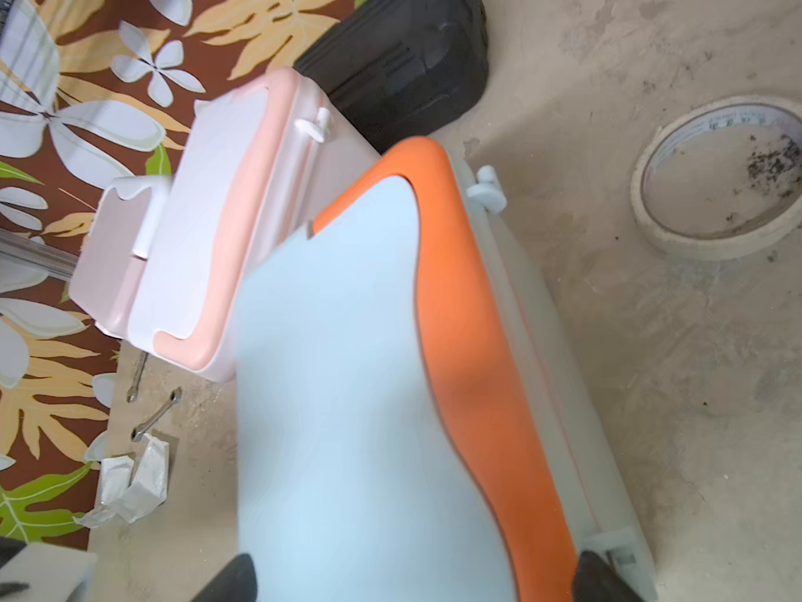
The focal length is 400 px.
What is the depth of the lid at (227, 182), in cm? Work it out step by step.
Real size ≈ 21.1 cm
Edge pixels: (157, 355), (274, 70)
Size in pixels = √((274 − 157)² + (355 − 70)²) = 308 px
Depth = focal length × real size ÷ size in pixels = 400 × 21.1 ÷ 308 = 27.4 cm
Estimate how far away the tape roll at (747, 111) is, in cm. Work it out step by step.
Real size ≈ 9.3 cm
Edge pixels: (702, 107), (760, 248)
Size in pixels = √((760 − 702)² + (248 − 107)²) = 152 px
Depth = focal length × real size ÷ size in pixels = 400 × 9.3 ÷ 152 = 24.5 cm
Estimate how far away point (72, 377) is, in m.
0.757
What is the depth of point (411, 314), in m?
0.158
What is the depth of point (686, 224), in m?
0.247
